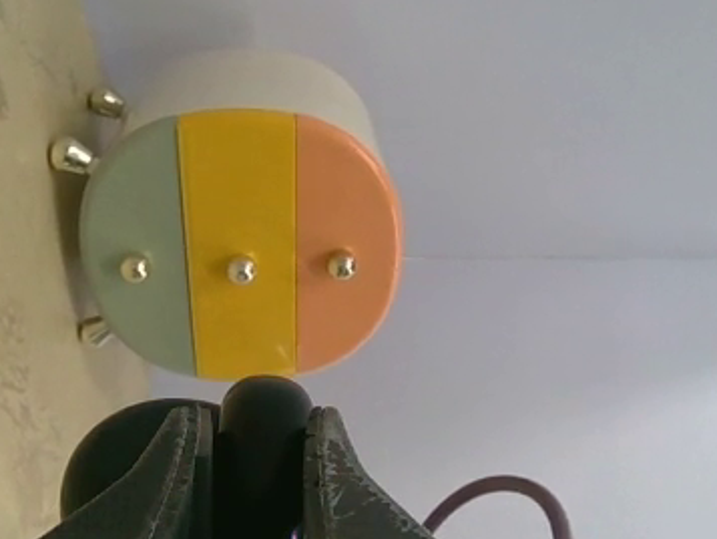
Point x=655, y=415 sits 1007 mm from the camera.
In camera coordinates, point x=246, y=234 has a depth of 563 mm.
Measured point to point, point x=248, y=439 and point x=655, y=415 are 961 mm apart.
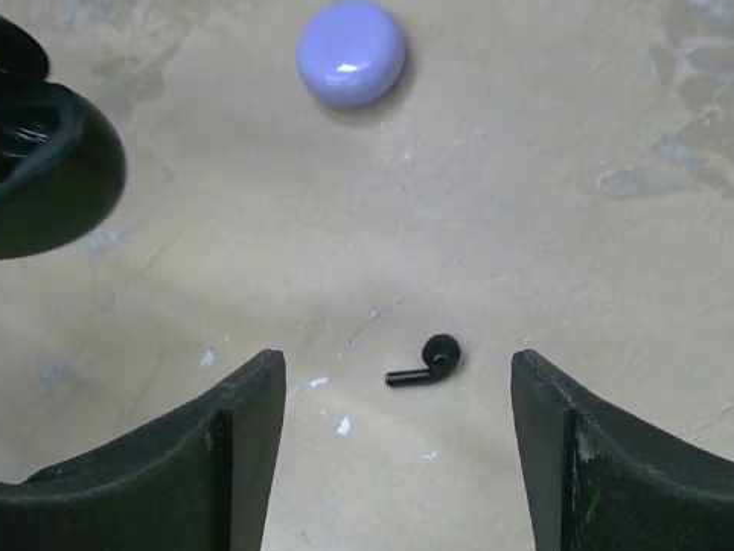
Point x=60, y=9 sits 351 mm from the camera.
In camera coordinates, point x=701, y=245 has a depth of 223 mm.
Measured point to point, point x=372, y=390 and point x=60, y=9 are 284 mm apart.
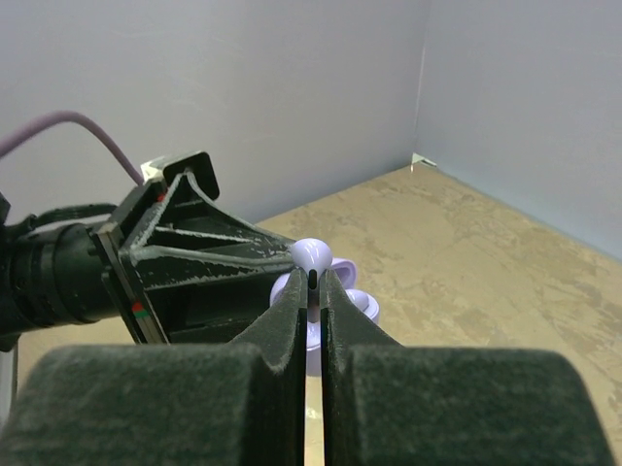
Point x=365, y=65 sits 648 mm from the camera.
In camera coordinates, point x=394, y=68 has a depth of 684 mm.
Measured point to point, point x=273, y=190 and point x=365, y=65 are 266 mm apart.
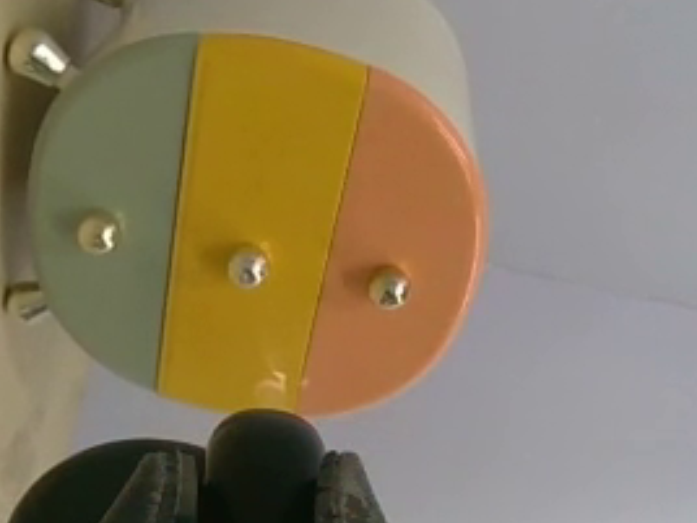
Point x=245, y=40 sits 468 mm from the camera.
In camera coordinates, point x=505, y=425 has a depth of 945 mm.
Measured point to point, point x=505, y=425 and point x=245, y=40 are 574 mm apart.
